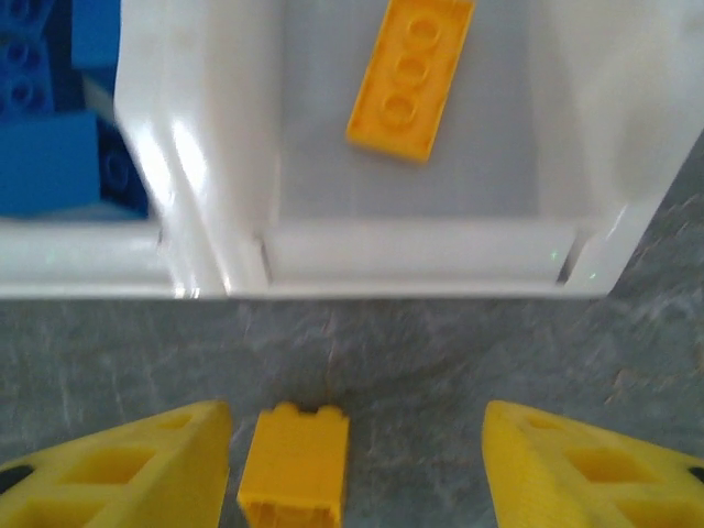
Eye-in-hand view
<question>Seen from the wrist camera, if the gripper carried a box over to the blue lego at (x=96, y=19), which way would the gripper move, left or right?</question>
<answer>left</answer>
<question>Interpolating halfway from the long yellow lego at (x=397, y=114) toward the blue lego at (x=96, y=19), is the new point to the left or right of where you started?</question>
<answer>left</answer>
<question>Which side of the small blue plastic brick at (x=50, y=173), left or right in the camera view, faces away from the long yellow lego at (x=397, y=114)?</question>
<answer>left</answer>
